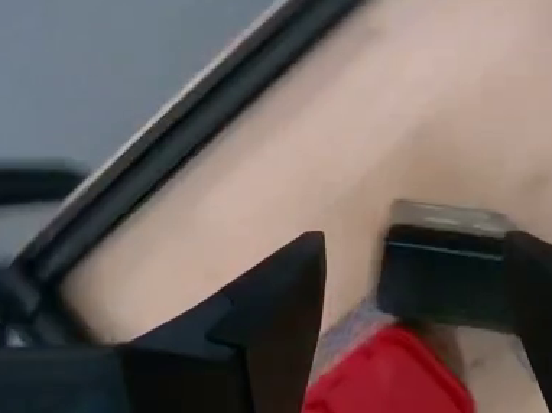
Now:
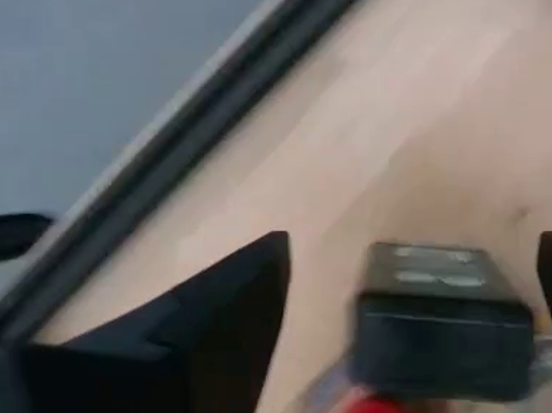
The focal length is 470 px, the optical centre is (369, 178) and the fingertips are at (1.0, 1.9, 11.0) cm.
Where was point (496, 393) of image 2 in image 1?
[501, 324]
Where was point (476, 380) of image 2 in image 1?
[485, 312]
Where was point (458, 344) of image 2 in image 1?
[472, 282]
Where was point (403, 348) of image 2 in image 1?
[426, 280]
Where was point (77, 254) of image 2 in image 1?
[105, 203]
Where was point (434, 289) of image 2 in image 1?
[459, 229]
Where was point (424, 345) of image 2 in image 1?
[444, 278]
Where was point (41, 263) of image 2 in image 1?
[73, 209]
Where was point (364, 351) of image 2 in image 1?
[391, 284]
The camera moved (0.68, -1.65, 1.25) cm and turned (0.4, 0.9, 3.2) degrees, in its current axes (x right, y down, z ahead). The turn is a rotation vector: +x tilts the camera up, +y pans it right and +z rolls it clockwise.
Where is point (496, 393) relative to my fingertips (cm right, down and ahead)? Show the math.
Same point in image 1: (501, 324)
Lens distortion: small
With the camera's turn undone = (501, 324) rotated by (-0.4, -0.9, -3.2) degrees = (501, 320)
Disparity in y = 320 − 393 = -73 px
Pixels from centre = 320 − 178 = 142 px
Depth = (focal length × move down − pixels from centre × move ahead) ÷ disparity = (470 × (-1.65) − 142 × 1.25) ÷ (-73) = (-775.5 − 177.5) ÷ (-73) = -953 ÷ (-73) = 13.1 cm
Right of the camera = (x − centre x) × depth ÷ focal length = (496 − 369) × 13.1 ÷ 470 = 3.5 cm
Down from the camera = (y − centre y) × depth ÷ focal length = (393 − 178) × 13.1 ÷ 470 = 6.0 cm
Offset = (right, down, depth) − fingertips = (3.5, 6.0, 13.1) − (1.0, 1.9, 11.0) = (2.5, 4.1, 2.1) cm
Between the fingers? no
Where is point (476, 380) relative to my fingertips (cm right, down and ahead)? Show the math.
Same point in image 1: (485, 312)
Lens distortion: small
With the camera's turn undone = (485, 312) rotated by (-0.4, -0.9, -3.2) degrees = (485, 309)
Disparity in y = 309 − 380 = -71 px
Pixels from centre = 309 − 178 = 131 px
Depth = (focal length × move down − pixels from centre × move ahead) ÷ disparity = (470 × (-1.65) − 131 × 1.25) ÷ (-71) = (-775.5 − 163.75) ÷ (-71) = -939.25 ÷ (-71) = 13.2 cm
Right of the camera = (x − centre x) × depth ÷ focal length = (476 − 369) × 13.2 ÷ 470 = 3.0 cm
Down from the camera = (y − centre y) × depth ÷ focal length = (380 − 178) × 13.2 ÷ 470 = 5.7 cm
Offset = (right, down, depth) − fingertips = (3.0, 5.7, 13.2) − (1.0, 1.9, 11.0) = (2.0, 3.8, 2.2) cm
Between the fingers? no
